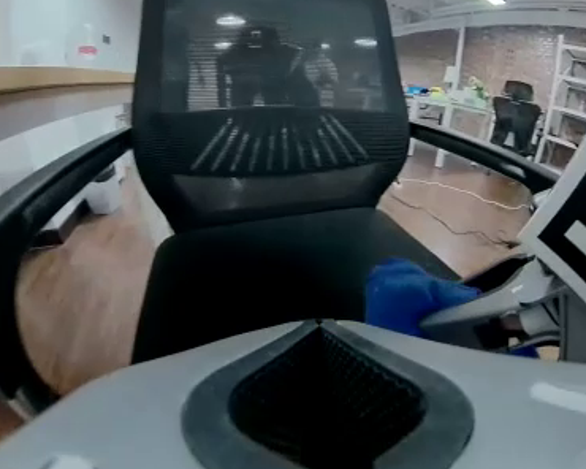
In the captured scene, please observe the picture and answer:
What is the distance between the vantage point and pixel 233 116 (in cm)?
36.0

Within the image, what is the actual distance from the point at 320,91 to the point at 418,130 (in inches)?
7.96

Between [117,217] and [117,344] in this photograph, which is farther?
[117,217]

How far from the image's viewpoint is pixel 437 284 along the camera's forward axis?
0.572 feet

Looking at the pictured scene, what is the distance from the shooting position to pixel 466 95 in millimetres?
2056

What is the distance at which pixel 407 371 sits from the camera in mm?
66

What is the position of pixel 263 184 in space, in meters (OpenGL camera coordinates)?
(-0.055, 0.092, -0.433)

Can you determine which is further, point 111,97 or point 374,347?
point 111,97

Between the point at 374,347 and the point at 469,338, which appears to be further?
the point at 469,338

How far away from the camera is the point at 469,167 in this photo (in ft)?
8.102

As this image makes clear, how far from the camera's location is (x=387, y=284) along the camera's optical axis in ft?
0.679

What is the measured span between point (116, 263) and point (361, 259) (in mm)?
1170

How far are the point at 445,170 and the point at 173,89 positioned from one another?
2.766m

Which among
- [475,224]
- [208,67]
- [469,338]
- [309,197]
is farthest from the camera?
[475,224]

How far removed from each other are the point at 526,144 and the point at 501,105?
1.742ft

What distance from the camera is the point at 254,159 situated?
1.309 ft

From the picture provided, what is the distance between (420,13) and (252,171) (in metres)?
6.017

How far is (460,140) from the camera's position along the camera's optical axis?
1.006ft

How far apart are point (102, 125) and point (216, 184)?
1.899m

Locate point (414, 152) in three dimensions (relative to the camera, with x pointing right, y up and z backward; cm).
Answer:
(160.7, 107.1, -281.9)

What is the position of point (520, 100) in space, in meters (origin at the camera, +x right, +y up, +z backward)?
(2.246, 1.287, -1.548)

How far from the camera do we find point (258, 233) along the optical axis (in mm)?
460

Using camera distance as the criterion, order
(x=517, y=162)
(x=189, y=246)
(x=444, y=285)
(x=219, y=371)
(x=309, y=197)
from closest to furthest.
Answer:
(x=219, y=371), (x=444, y=285), (x=517, y=162), (x=189, y=246), (x=309, y=197)
